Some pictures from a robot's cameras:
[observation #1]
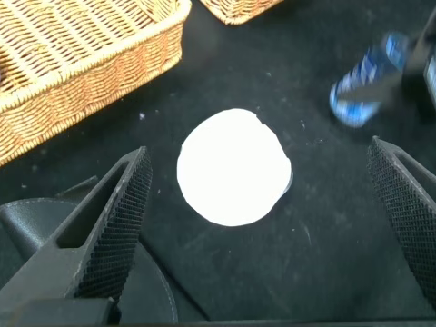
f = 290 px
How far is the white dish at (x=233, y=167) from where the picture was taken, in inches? I'd estimate 10 in.
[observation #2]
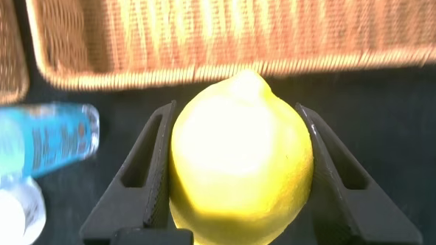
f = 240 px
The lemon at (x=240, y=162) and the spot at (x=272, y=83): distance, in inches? That's roughly 7 in.
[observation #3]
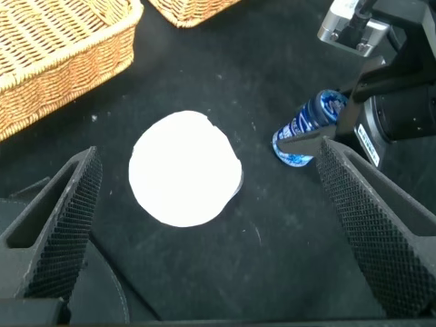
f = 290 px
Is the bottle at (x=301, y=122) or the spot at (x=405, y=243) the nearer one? The spot at (x=405, y=243), it seems.
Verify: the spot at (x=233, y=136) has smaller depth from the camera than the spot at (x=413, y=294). No
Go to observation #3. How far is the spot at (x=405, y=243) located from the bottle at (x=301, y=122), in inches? It comes to 9 in.
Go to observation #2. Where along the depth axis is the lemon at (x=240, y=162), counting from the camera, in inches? The depth is 3 in.
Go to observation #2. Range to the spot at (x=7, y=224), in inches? Around 11 in.
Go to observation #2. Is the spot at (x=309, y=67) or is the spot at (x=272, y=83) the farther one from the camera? The spot at (x=272, y=83) is the more distant one.
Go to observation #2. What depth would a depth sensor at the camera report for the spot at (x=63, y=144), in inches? Roughly 8 in from the viewpoint.
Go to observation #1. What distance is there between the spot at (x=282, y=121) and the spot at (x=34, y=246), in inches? I get 10 in.
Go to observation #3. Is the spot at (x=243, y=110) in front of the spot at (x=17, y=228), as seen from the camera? No
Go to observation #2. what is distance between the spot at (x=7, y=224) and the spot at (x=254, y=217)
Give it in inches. It's about 13 in.
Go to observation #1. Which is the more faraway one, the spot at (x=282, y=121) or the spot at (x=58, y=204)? The more distant is the spot at (x=282, y=121).
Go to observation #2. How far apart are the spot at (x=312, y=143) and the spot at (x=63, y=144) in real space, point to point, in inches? Approximately 8 in.
